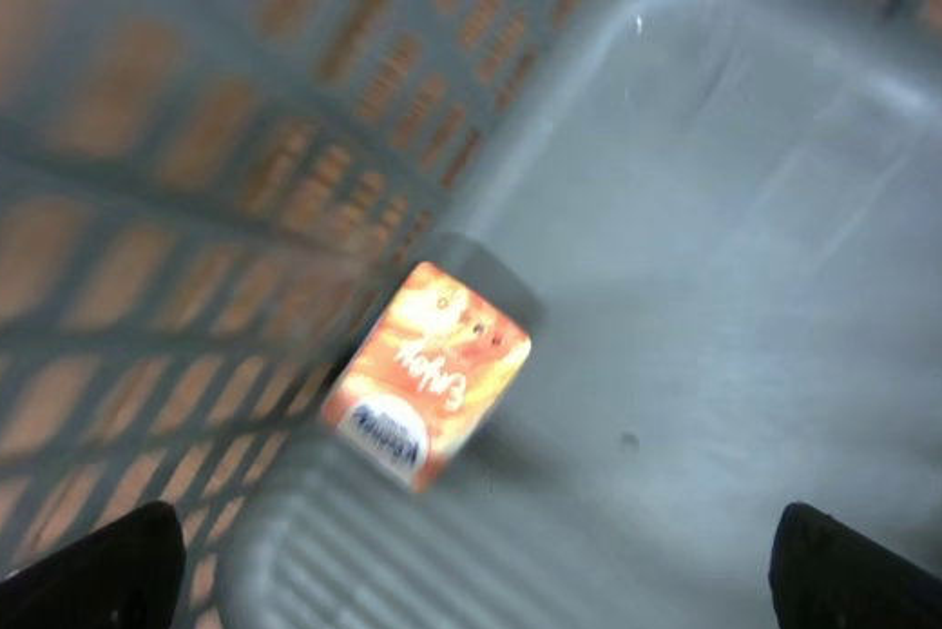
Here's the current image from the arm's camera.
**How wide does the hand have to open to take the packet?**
Roughly 5.5 cm.

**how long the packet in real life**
Looks like 7.8 cm.

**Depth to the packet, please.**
Somewhere near 22.8 cm.

